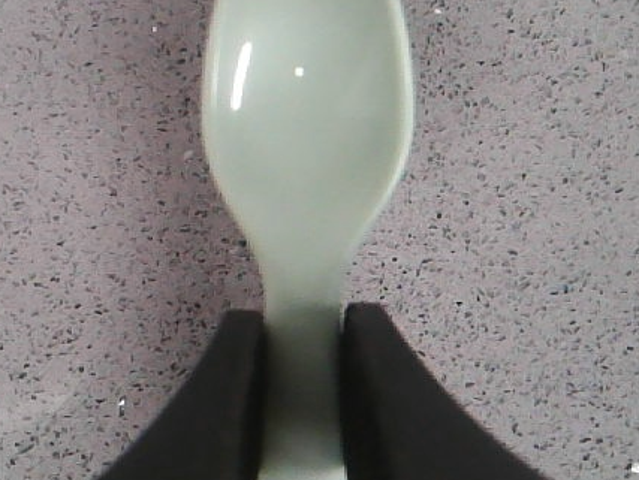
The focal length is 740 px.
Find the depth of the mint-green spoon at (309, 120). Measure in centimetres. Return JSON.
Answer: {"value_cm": 12.9}
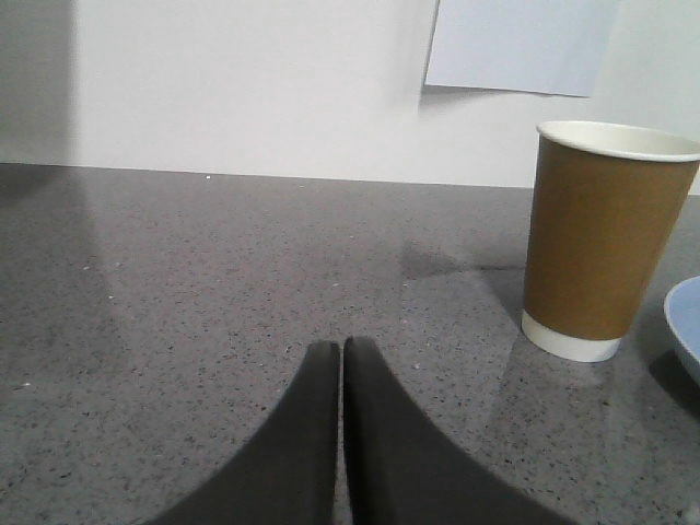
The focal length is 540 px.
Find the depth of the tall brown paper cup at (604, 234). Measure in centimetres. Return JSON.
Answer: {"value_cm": 29.0}
